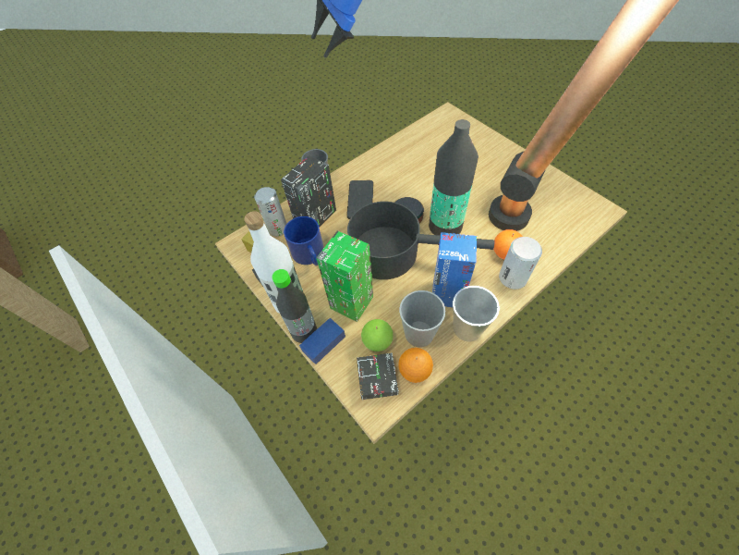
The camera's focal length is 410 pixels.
**Please report the distance between the lens and the bottle @ <453, 181>.
A) 45 centimetres
B) 171 centimetres
C) 332 centimetres
D) 88 centimetres**
D)

**Compare the depth of the box @ <454, 265> and the spot at <120, 495>; which is closer to the camera?
A) the box @ <454, 265>
B) the spot at <120, 495>**
A)

**Compute the norm of the vector from the box @ <454, 265> to the bottle @ <453, 181>.
A) 20 centimetres
B) 12 centimetres**
A)

